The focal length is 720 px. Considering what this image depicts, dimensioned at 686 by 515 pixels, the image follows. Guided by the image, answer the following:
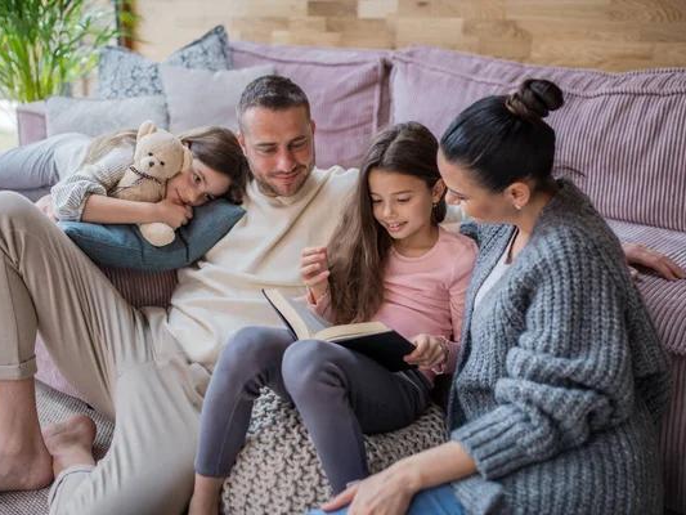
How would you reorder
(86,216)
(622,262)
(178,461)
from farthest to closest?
1. (86,216)
2. (178,461)
3. (622,262)

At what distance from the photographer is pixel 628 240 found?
1692 mm

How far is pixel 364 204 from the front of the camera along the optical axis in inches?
59.9

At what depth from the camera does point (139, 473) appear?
1.44 meters

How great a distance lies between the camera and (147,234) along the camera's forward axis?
174 cm

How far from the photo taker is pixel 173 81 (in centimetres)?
254

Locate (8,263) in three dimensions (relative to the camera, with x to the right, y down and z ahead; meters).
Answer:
(-0.74, 0.01, 1.60)

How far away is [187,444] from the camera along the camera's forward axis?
149 cm

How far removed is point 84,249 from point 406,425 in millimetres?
880

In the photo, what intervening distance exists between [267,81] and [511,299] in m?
0.89

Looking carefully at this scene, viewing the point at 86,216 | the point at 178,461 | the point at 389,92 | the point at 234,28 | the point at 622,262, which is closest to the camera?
the point at 622,262

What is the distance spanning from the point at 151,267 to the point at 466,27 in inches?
53.7

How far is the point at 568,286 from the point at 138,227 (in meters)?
1.10

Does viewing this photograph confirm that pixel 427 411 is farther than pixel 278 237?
No

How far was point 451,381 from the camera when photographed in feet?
5.02

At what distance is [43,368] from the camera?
205 centimetres

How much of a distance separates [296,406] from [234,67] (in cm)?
177

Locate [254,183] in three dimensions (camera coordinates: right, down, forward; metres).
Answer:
(-0.23, -0.19, 1.86)

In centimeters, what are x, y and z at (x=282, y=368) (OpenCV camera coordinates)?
(-11, 20, 132)

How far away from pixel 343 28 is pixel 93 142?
4.05 ft

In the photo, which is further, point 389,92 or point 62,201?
point 389,92

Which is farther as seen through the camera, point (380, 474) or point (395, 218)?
point (395, 218)

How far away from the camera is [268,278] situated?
173 cm
